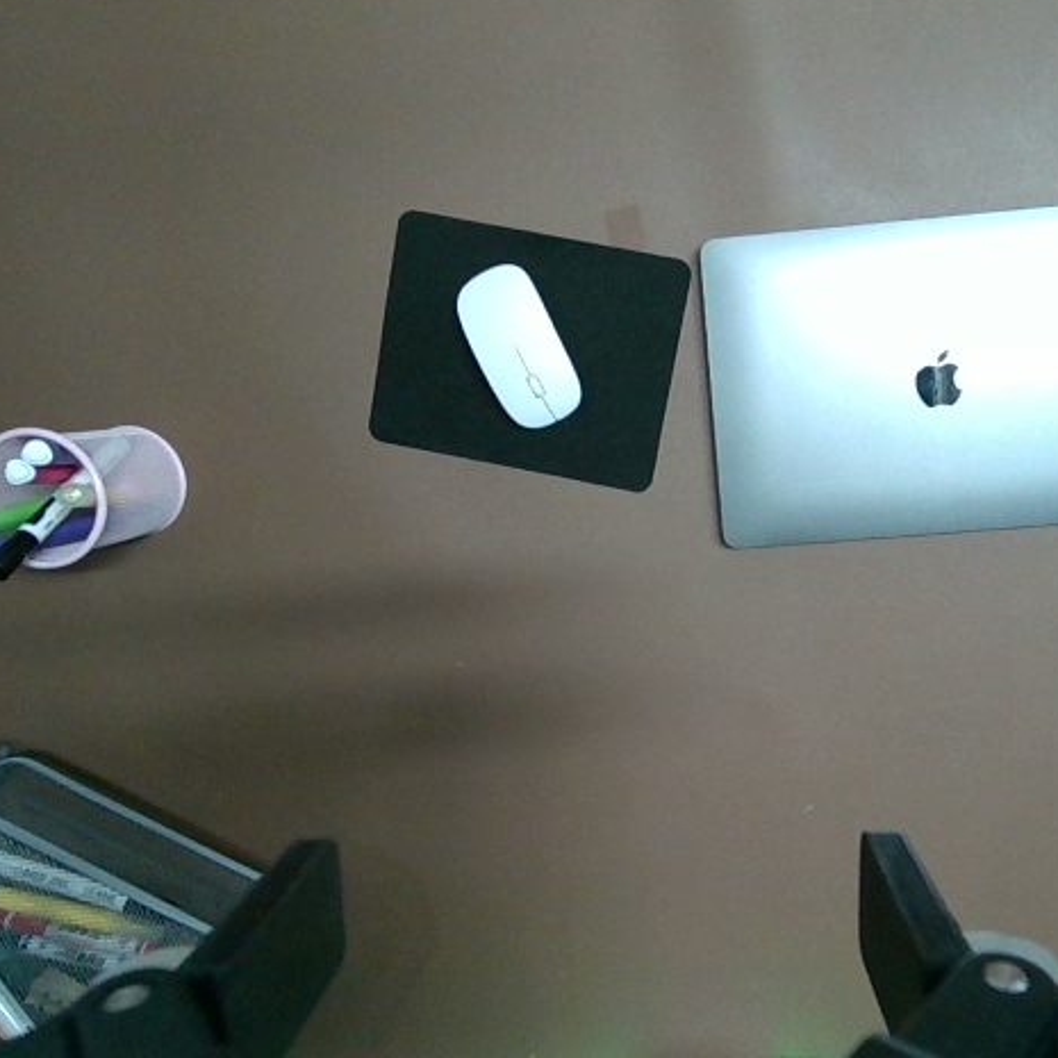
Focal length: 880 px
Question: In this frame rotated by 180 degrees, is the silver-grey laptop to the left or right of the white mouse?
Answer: Left.

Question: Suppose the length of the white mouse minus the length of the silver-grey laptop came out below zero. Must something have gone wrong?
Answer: No.

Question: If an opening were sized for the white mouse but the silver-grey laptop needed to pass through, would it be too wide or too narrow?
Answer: Too narrow.

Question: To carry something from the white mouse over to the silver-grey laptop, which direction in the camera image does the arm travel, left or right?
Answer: Right.

